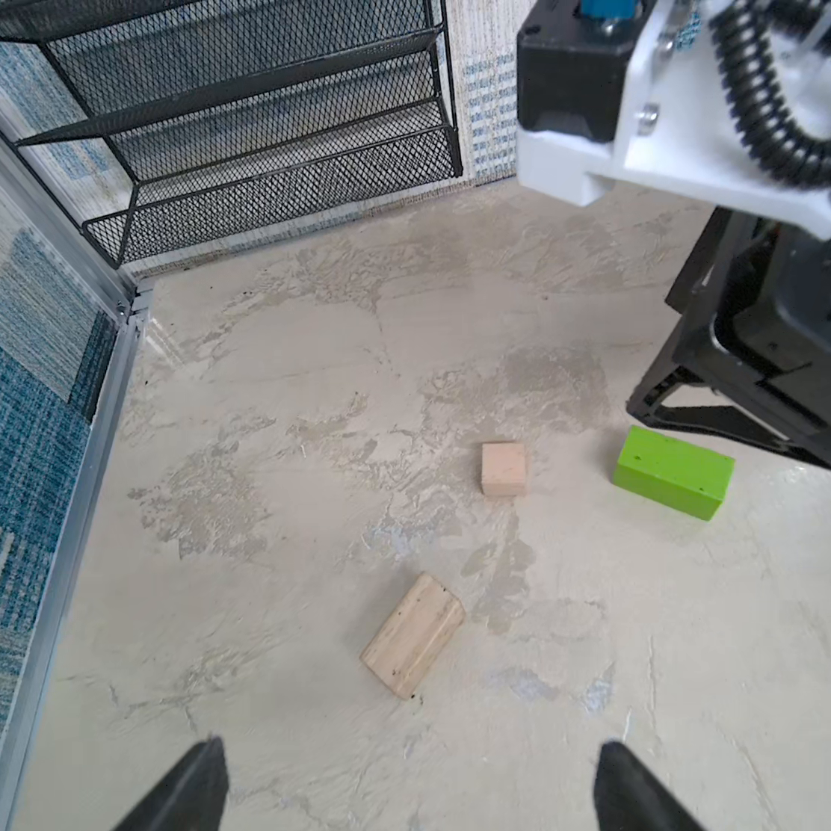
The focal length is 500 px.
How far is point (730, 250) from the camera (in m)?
0.147
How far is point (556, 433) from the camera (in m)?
0.366
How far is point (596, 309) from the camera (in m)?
0.417
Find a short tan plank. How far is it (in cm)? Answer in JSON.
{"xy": [412, 636], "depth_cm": 28.6}
